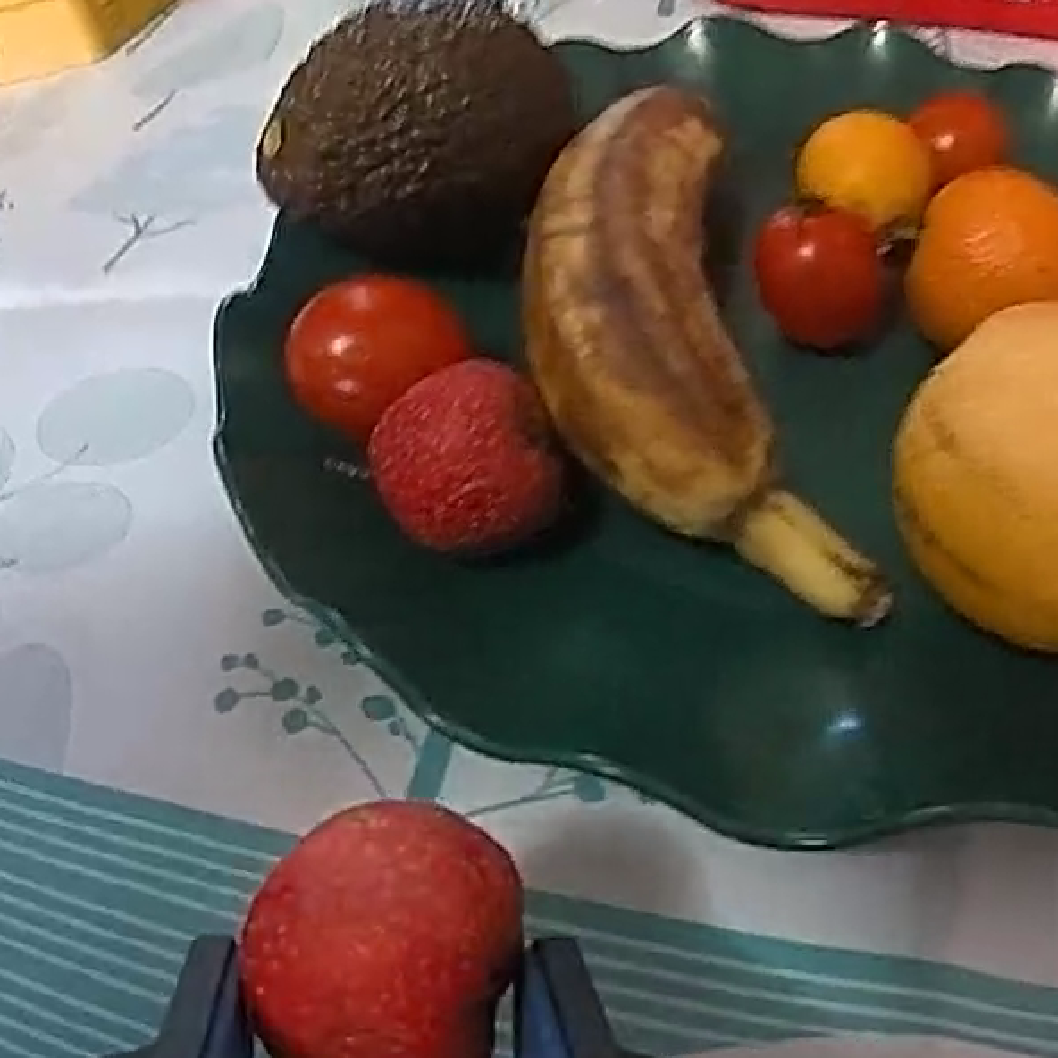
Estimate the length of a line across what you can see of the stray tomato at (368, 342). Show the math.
Physical span ≈ 3.3 cm
Edge pixels: (297, 400), (434, 291)
Apparent span = √((434 - 297)² + (400 - 291)²) = 175 px
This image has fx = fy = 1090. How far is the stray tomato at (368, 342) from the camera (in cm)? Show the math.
Depth = focal length × physical span / apparent span = 1090 × 3.3 / 175 = 20.6 cm
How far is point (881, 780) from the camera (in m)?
0.139
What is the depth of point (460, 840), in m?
0.116
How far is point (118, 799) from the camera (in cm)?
19.1
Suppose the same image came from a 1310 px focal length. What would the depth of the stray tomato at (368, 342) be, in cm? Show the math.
Depth = focal length × physical span / apparent span = 1310 × 3.3 / 175 = 24.7 cm
